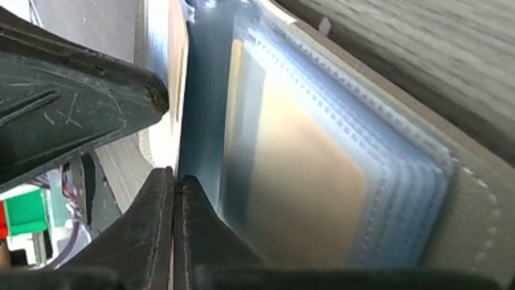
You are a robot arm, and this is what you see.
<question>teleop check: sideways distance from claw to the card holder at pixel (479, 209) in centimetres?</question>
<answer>right 4.5</answer>
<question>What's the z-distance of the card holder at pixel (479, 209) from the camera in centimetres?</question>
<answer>7.3</answer>
